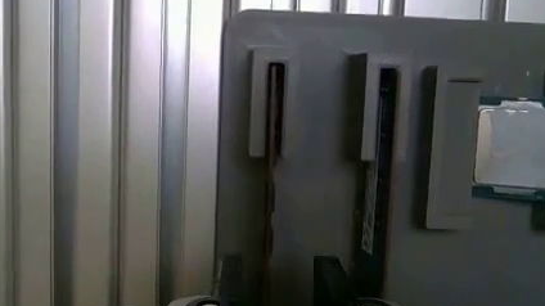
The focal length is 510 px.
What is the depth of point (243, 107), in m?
0.182
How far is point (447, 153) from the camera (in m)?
0.179
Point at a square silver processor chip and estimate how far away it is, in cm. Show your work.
Pixel: (526, 140)
Edge pixels: (521, 198), (529, 99)
Apparent span = √((529 - 521)² + (198 - 99)²) = 99 px
True span ≈ 3.6 cm
Depth = focal length × true span / apparent span = 510 × 3.6 / 99 = 18.5 cm
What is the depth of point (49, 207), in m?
0.191
